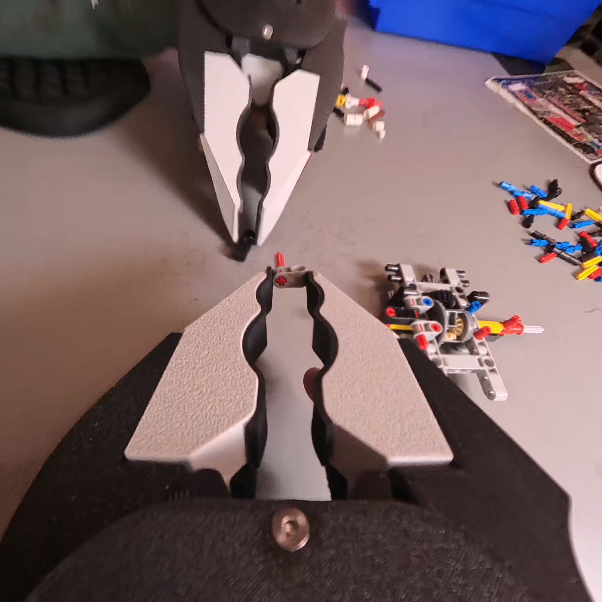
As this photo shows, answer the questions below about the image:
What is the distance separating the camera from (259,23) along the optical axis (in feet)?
0.560

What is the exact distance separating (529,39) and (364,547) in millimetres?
639

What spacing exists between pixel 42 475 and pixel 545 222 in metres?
0.356

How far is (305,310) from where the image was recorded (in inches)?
7.72

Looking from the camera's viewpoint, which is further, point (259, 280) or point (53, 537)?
point (259, 280)

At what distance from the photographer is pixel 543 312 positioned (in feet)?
0.754

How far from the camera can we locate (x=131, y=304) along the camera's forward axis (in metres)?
0.178

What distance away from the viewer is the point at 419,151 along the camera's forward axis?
307mm

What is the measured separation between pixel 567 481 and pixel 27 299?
11.89 inches

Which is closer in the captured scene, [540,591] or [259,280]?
[540,591]

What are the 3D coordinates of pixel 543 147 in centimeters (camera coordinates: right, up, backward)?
(25.7, 16.3, -35.1)

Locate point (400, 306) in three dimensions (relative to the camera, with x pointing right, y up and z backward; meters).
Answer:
(0.058, -0.003, -0.191)

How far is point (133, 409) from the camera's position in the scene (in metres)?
0.071

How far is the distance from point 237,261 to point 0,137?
0.647 ft

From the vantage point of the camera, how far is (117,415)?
7.0cm

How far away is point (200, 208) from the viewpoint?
224 millimetres

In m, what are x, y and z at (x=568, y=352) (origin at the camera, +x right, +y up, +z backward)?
(0.175, -0.034, -0.215)

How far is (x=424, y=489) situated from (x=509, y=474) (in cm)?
1.7

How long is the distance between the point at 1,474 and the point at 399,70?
497mm

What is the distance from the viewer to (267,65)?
19.5 centimetres
